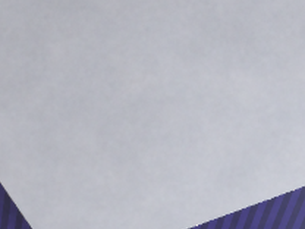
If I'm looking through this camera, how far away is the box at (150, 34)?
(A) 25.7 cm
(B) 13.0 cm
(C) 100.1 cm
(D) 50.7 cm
A
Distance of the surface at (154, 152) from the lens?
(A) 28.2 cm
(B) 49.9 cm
A
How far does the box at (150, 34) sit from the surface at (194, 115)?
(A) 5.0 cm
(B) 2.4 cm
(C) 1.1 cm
A
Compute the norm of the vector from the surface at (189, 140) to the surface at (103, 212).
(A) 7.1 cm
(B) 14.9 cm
A
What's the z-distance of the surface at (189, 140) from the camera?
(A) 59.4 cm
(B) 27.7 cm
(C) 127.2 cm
B
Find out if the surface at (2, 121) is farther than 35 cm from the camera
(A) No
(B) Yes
A
